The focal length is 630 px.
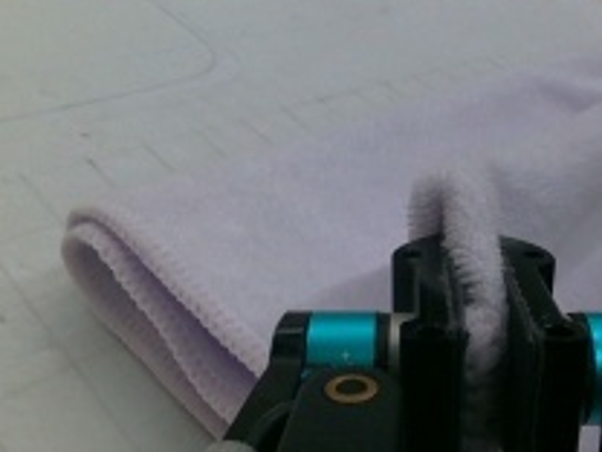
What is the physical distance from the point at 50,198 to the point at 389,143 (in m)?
0.118

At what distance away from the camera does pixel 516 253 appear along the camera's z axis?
0.101 m

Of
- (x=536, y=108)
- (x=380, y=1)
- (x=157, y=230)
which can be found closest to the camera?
(x=157, y=230)

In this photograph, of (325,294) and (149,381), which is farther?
(325,294)

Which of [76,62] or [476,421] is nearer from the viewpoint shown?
[476,421]

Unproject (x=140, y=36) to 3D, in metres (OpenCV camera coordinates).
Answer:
(-0.067, -0.081, 0.288)

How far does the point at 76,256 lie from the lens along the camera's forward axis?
0.504 feet

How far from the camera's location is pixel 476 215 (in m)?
0.107

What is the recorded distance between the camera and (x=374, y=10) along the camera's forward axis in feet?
1.176

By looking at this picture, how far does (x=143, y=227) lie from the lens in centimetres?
15.6

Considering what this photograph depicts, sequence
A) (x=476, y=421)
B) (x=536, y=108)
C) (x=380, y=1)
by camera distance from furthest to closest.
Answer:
(x=380, y=1) > (x=536, y=108) > (x=476, y=421)

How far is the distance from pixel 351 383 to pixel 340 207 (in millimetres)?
139

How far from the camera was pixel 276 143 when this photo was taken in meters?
0.239

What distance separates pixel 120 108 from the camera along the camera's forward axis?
0.241 m

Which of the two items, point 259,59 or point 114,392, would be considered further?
point 259,59

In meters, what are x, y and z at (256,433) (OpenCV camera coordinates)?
(-0.005, 0.023, 0.070)

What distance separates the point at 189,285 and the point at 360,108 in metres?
0.155

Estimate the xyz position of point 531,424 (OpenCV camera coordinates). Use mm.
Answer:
(29, 25, 75)

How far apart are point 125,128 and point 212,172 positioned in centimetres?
4.1

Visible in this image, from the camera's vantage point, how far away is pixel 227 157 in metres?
0.226

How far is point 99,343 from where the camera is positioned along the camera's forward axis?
159 mm

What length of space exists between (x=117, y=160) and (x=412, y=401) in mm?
162

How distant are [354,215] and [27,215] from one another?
0.094m
